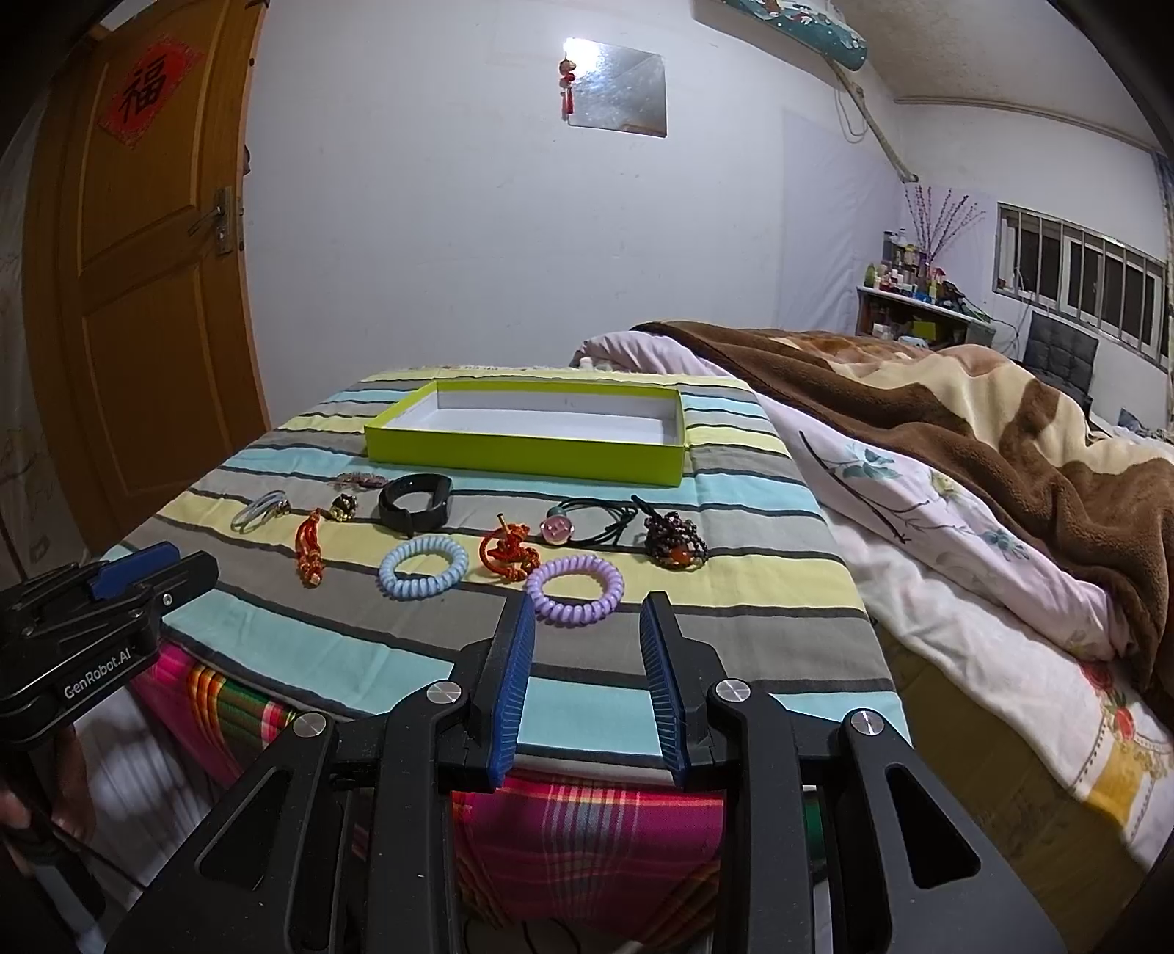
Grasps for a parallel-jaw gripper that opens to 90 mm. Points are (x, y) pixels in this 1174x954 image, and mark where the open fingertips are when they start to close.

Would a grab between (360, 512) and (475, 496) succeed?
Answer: Yes

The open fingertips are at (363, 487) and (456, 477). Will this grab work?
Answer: No

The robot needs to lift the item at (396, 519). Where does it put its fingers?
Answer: [[367, 514], [468, 492]]

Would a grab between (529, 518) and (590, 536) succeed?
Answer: Yes

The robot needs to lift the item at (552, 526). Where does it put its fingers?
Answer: [[528, 523], [591, 530]]

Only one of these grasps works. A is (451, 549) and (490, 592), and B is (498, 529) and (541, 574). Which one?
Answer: B

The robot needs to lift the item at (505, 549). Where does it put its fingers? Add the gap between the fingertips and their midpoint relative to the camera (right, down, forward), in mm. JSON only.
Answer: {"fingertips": [[475, 574], [541, 534]], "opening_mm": 52, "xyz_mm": [-43, 35, 259]}

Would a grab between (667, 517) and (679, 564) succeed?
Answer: No

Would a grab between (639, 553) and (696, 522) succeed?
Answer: Yes

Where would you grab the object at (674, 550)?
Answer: [[639, 550], [703, 528]]

